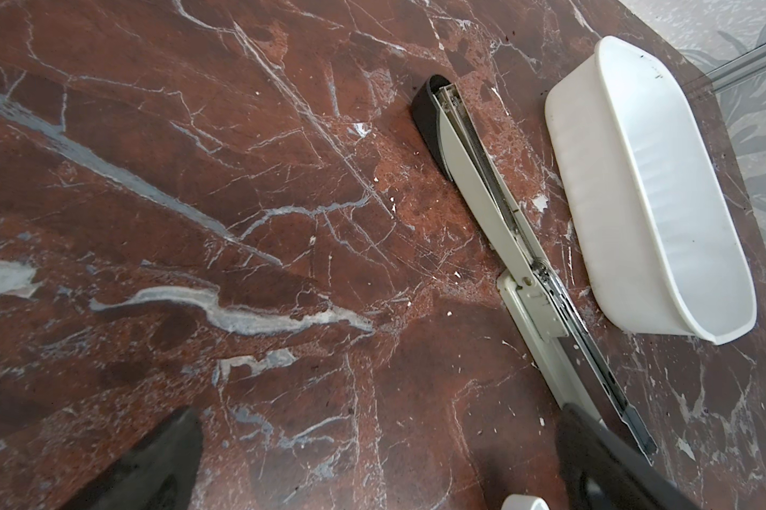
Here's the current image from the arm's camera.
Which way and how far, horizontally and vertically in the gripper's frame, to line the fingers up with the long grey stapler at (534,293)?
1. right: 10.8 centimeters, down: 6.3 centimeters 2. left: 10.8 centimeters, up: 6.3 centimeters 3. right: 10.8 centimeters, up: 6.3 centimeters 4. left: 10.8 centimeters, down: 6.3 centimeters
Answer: 1.
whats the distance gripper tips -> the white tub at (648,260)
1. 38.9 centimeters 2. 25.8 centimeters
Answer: 2.
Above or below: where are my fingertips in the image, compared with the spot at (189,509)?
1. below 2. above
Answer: 2.
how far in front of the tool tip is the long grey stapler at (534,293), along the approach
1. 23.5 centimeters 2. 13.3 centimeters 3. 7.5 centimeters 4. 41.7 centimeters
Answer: 2.
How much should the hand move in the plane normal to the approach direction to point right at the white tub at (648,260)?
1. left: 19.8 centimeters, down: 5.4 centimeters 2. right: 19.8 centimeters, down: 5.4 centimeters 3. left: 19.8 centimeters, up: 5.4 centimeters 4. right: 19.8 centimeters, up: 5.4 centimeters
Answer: 2.
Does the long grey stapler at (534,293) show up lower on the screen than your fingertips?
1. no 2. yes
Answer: 1.
